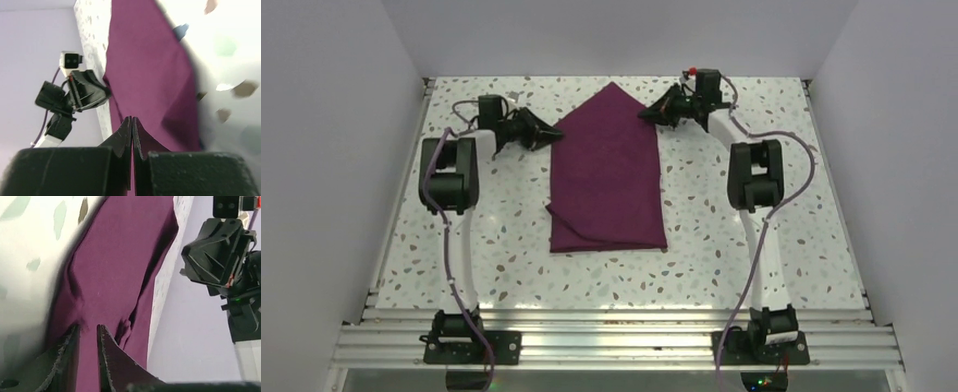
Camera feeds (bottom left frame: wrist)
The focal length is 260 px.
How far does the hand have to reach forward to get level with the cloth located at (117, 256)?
0.061 metres along the approach axis.
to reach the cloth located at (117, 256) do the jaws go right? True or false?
True
